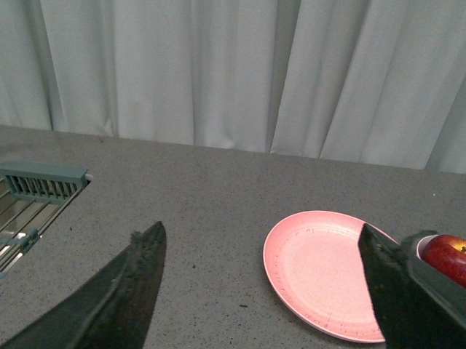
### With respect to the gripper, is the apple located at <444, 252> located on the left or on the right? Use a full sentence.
With the gripper as reference, the apple located at <444, 252> sits to the right.

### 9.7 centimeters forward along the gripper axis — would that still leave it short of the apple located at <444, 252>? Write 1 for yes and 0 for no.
1

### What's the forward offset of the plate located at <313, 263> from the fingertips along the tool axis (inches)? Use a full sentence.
In the pointing direction, the distance still to close between the jaws and the plate located at <313, 263> is 9.6 inches.

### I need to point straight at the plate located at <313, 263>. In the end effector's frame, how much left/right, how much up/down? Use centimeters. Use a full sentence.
The alignment correction needed for the plate located at <313, 263> in the end effector's frame is 11.5 centimeters right and 27.0 centimeters down.

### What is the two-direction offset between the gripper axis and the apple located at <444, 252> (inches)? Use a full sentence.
To line the gripper up with the apple located at <444, 252> in its own frame, it should move 11.2 inches right and 8.8 inches down.

